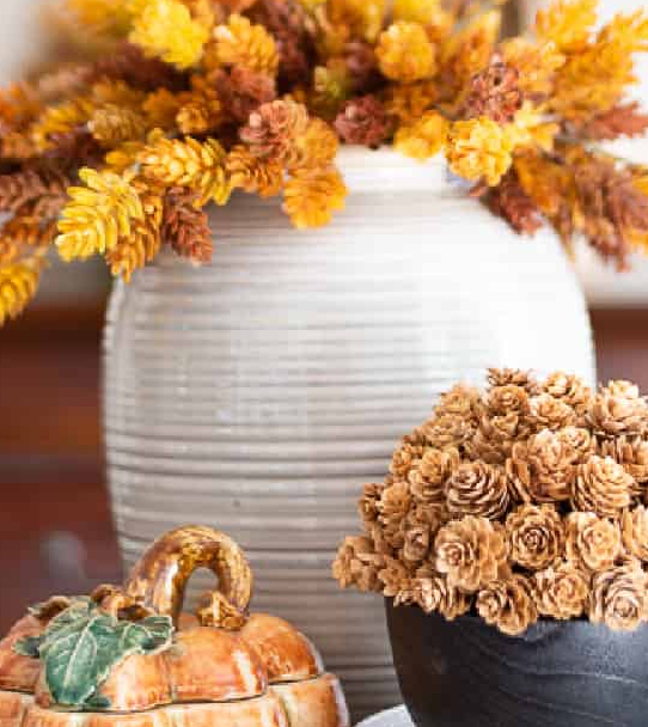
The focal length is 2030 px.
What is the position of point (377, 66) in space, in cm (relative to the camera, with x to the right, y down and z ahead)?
(2, -14, 94)

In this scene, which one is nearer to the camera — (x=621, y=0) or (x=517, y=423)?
(x=517, y=423)

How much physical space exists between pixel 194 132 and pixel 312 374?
124 millimetres

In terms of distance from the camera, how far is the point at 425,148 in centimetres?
90

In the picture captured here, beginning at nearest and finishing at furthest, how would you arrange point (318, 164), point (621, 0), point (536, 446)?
point (536, 446) → point (318, 164) → point (621, 0)

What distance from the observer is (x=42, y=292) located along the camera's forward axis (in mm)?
2488

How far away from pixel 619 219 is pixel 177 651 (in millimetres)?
320

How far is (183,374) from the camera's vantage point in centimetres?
95

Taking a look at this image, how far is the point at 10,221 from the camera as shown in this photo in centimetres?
93

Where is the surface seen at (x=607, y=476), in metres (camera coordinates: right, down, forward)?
(0.10, 0.04, 0.73)

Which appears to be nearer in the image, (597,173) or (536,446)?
(536,446)

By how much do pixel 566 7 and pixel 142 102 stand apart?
0.67ft

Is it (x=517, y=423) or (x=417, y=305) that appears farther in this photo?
(x=417, y=305)

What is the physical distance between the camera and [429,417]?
924 millimetres

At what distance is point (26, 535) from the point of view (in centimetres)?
221

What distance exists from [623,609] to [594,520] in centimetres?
3

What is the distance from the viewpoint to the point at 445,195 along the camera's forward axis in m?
0.96

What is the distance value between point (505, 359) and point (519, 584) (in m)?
0.23

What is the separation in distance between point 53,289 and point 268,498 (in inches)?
65.2

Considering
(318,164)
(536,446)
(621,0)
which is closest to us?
(536,446)

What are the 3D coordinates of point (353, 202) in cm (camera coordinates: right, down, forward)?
(1, -8, 95)

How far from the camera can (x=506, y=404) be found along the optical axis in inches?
30.9

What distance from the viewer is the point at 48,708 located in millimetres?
756
